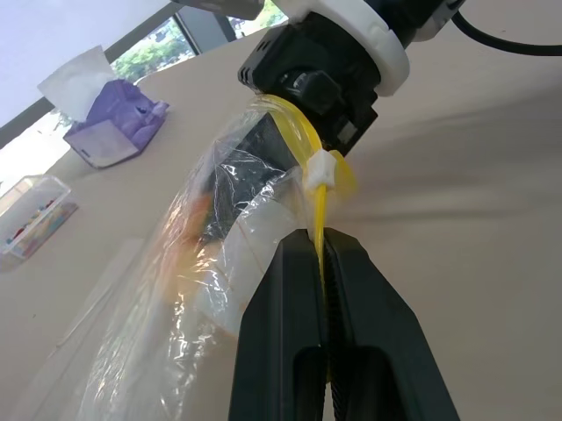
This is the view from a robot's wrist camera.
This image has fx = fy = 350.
Depth to point (x=385, y=24), please. Report lengths in centimetres.
Answer:
13.5 cm
From this vantage point, how far off is point (x=277, y=162)? Report lengths in centimetres.
Answer:
13.3 cm
Which is the more faraway one, point (x=64, y=91) or point (x=301, y=89)?
Answer:
point (x=64, y=91)
What's farther from the viewpoint: point (x=54, y=95) or point (x=300, y=234)?
Answer:
point (x=54, y=95)
